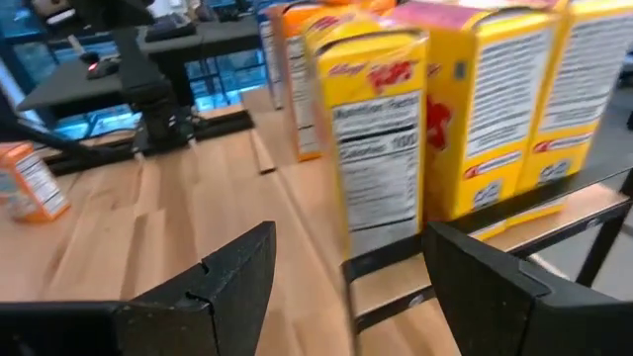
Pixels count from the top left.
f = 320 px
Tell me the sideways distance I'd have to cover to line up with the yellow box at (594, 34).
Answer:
right 10.3 centimeters
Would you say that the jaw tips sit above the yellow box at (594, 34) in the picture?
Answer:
no
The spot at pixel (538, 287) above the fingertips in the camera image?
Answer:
no
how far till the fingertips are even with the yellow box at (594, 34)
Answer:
around 5.0 centimeters
